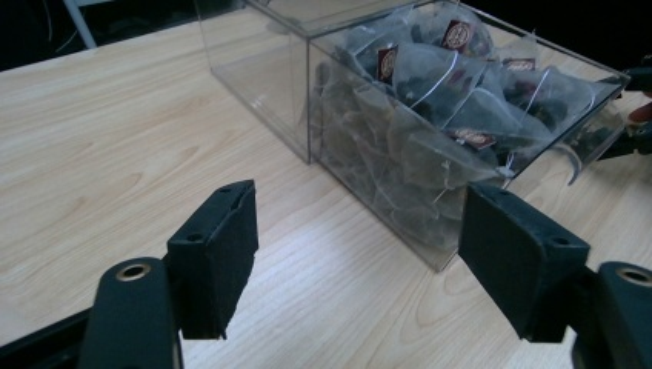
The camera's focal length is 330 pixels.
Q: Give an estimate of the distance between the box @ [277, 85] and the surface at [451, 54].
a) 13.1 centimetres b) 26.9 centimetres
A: a)
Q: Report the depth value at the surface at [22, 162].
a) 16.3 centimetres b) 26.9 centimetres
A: b)
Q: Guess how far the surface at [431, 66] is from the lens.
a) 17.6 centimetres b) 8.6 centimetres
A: a)
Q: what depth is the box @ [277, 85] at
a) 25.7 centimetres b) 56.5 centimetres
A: a)
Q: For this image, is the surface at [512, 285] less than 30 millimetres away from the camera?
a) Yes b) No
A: b)
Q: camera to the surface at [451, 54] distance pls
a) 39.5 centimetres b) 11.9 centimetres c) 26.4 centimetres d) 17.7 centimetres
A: d)
